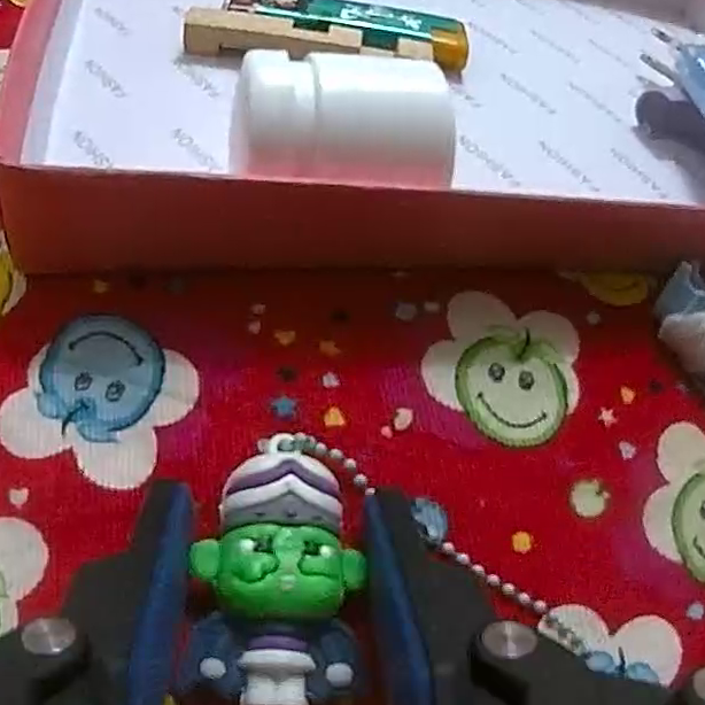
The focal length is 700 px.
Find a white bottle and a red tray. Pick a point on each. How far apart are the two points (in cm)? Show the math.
White bottle: at (348, 111), depth ≈ 13.2 cm
Red tray: at (451, 234), depth ≈ 14.5 cm
Gap in the image plane ≈ 3.2 cm
Depth gap = 14.5 − 13.2 = 1.3 cm
Straight-line distance = √(gap in the image plane² + depth gap²) = √(3.2² + 1.3²) = 3.5 cm
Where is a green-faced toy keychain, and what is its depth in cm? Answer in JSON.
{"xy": [279, 579], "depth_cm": 10.5}
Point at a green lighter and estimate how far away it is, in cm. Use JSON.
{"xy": [372, 16], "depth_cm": 20.9}
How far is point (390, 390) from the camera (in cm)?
14.2
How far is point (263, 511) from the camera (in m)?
0.112
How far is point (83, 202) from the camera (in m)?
0.132
